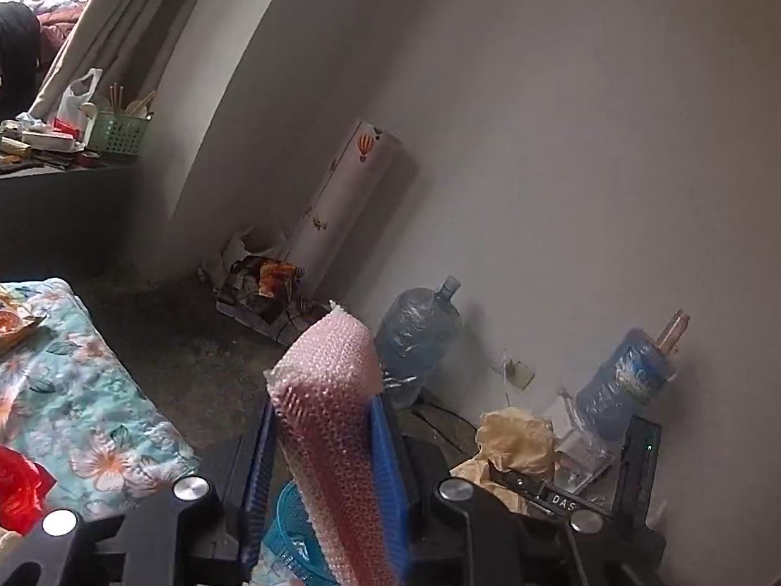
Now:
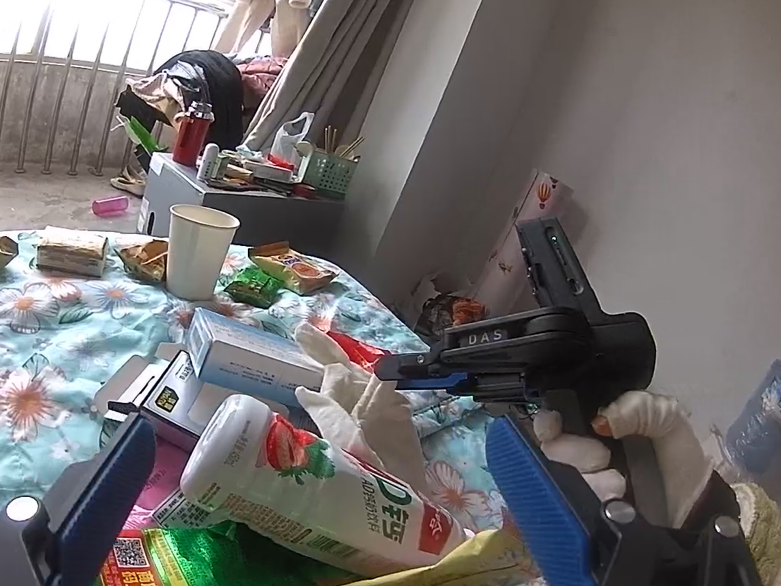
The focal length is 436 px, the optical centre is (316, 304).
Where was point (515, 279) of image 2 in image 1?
[331, 237]
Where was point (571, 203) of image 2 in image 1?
[399, 153]
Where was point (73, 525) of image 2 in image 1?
on the gripper
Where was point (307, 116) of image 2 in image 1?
[94, 74]
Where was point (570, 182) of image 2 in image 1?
[397, 133]
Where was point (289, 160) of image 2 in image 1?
[75, 124]
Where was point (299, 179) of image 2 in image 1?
[82, 145]
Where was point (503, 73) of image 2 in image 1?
[330, 16]
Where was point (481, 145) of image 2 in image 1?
[299, 93]
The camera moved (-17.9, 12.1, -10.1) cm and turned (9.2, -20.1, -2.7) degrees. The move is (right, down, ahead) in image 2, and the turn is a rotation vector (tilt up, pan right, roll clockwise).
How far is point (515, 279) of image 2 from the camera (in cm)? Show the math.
In image 1: (331, 237)
Lens distortion: too large to triangulate
Depth by eye: about 156.0 cm
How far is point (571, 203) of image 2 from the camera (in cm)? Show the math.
In image 1: (399, 153)
Lens distortion: too large to triangulate
Depth by eye: about 153.2 cm
